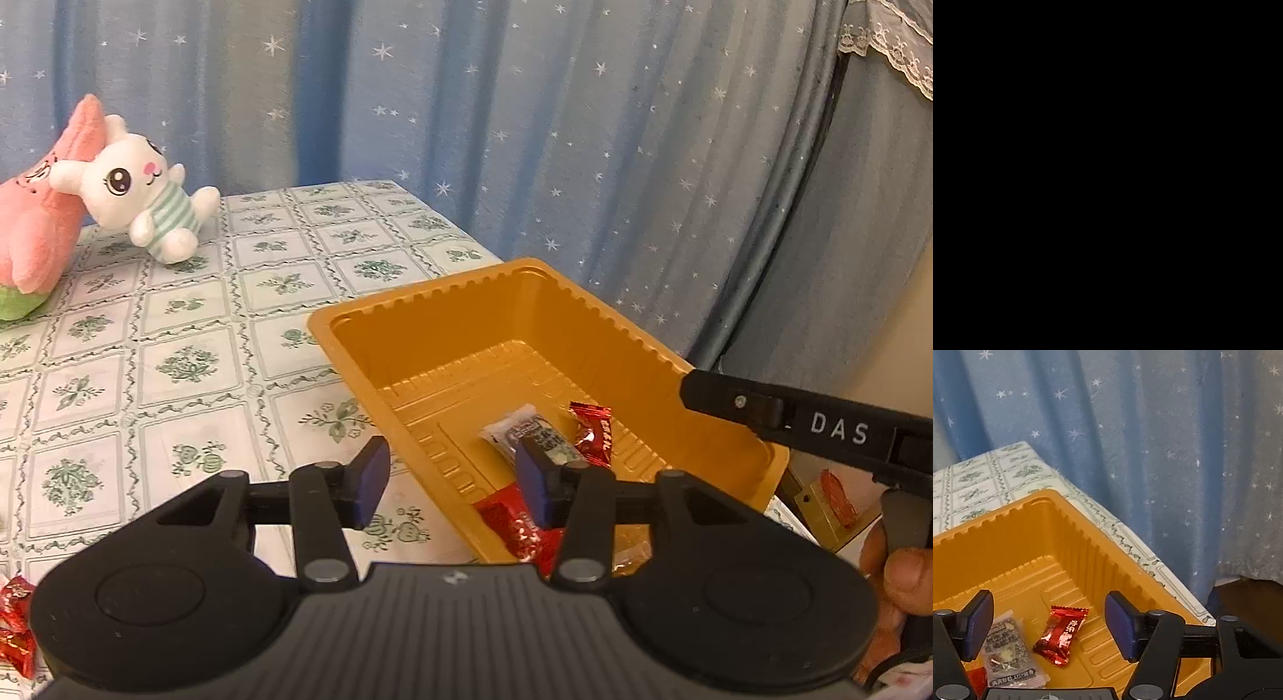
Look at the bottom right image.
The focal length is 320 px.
what depth is point (948, 622) at
Roughly 86 mm

Could you tell me how far apart point (989, 526) and point (1131, 521) really are?
Roughly 625 mm

how far away is point (1030, 635) from the camera in this shot
Roughly 272 mm

Which one is closer up, point (1131, 521) or point (1031, 572)?
Point (1031, 572)

point (953, 464) vs point (1264, 384), which is further away
Point (1264, 384)

